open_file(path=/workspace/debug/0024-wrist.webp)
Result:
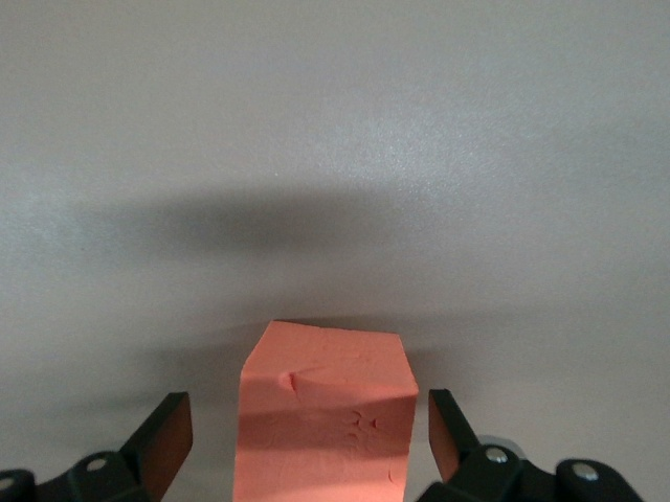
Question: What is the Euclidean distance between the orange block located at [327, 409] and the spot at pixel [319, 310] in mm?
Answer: 59 millimetres

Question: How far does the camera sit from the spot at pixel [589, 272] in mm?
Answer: 187 millimetres

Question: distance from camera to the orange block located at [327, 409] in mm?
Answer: 140 millimetres

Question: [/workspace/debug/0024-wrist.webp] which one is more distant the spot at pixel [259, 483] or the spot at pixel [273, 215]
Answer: the spot at pixel [273, 215]

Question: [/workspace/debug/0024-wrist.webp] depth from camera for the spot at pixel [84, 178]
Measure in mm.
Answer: 184 millimetres

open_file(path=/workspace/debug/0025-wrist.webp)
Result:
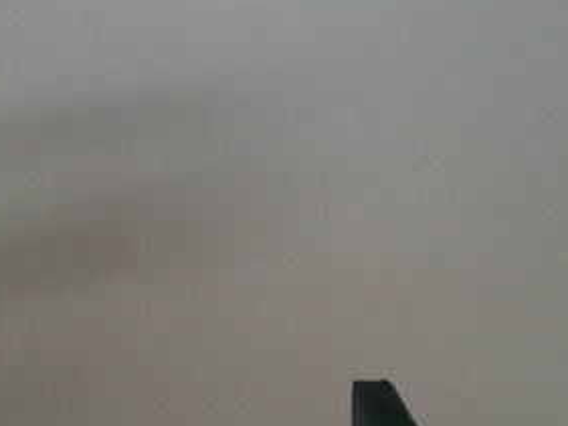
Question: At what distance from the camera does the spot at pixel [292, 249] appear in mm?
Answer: 660 millimetres

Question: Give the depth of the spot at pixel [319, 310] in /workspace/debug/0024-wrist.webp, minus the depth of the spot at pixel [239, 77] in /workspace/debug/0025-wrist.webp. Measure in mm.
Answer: -418 millimetres

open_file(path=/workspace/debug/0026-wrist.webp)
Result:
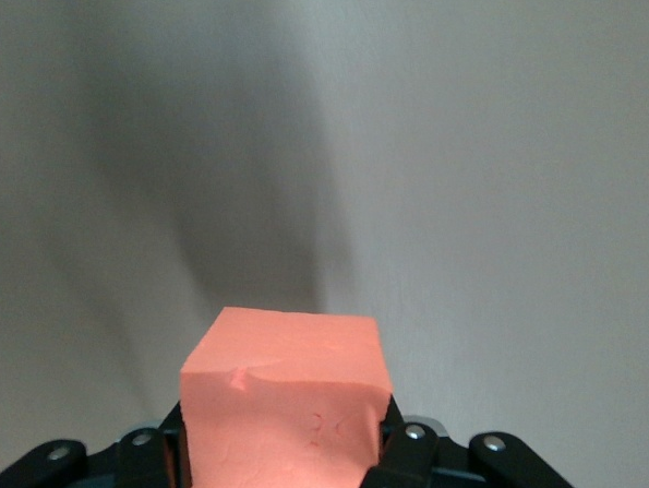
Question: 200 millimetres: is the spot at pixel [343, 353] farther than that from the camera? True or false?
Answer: false

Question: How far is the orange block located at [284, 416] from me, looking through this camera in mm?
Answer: 124 millimetres

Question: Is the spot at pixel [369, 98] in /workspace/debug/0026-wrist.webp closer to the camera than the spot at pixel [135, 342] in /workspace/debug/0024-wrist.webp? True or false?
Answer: false

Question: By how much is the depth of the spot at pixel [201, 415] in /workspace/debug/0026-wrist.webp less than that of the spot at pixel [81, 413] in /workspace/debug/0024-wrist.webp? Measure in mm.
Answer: 78 millimetres

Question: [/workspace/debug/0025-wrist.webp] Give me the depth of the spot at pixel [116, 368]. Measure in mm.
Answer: 668 millimetres

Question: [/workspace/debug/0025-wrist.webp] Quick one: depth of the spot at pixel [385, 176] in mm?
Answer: 653 millimetres

